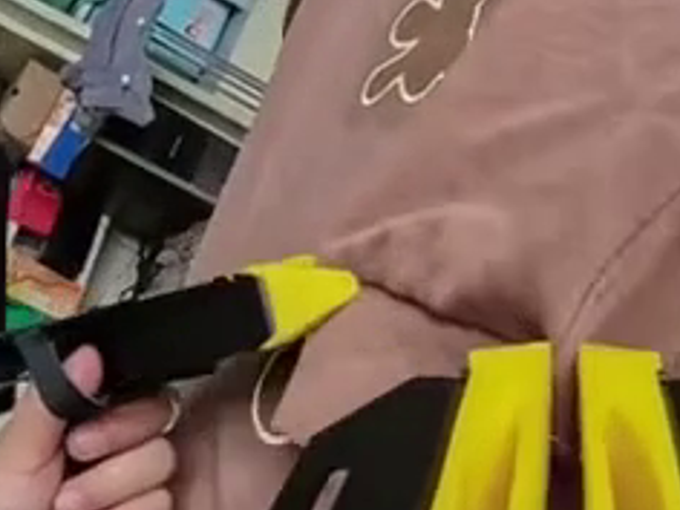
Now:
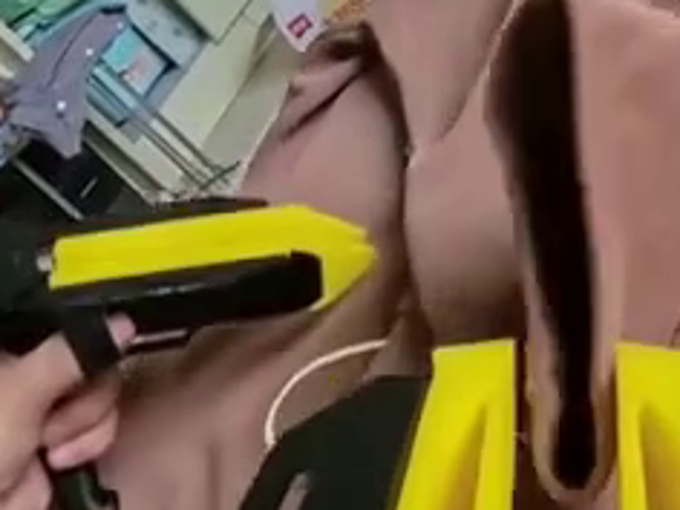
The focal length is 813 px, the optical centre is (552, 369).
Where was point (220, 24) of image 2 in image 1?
out of view
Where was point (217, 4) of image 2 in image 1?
out of view
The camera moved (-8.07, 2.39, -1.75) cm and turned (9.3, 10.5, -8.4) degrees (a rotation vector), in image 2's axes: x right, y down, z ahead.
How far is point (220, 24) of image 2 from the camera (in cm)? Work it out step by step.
In image 1: out of view, so can't triangulate
Depth by eye ≈ 245.3 cm
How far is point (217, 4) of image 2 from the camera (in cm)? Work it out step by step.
In image 1: out of view, so can't triangulate
Depth by eye ≈ 243.5 cm
